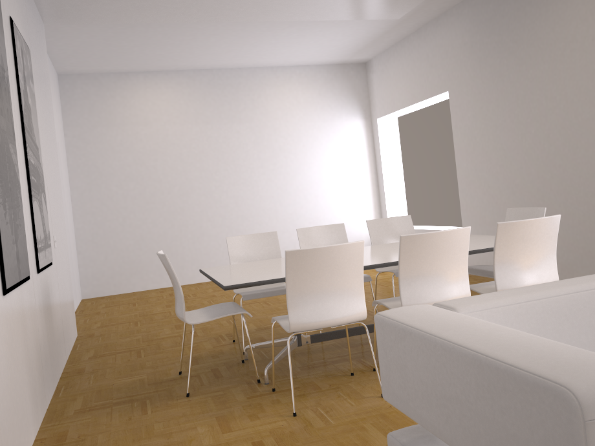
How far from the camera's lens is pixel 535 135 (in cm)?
631

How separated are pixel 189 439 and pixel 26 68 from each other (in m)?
3.02

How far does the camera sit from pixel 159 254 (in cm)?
383

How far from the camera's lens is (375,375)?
12.5ft

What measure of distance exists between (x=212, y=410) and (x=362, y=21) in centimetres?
589

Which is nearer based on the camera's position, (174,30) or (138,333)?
(138,333)

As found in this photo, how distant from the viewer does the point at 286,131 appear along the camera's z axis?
9.81 m

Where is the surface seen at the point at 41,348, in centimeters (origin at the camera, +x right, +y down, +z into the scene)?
(-170, 83, 381)

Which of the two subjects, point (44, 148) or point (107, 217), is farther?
point (107, 217)

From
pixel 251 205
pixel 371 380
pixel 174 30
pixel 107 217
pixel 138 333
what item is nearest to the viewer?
pixel 371 380

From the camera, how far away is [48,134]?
542 cm

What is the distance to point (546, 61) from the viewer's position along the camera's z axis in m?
6.01

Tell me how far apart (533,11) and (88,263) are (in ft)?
23.1

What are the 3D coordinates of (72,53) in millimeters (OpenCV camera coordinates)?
(-3087, -2315, 7731)

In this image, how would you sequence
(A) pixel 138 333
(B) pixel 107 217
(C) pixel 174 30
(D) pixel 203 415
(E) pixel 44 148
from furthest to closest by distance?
(B) pixel 107 217 → (C) pixel 174 30 → (A) pixel 138 333 → (E) pixel 44 148 → (D) pixel 203 415

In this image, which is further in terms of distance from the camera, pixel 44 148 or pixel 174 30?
pixel 174 30

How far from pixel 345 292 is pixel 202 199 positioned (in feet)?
21.0

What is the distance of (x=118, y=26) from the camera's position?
22.4ft

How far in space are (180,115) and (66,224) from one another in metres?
2.65

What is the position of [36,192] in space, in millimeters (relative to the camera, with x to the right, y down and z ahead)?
(-1901, -219, 4146)

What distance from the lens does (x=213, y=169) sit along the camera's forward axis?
946 centimetres

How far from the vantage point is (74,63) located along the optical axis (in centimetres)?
822

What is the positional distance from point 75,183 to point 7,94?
224 inches
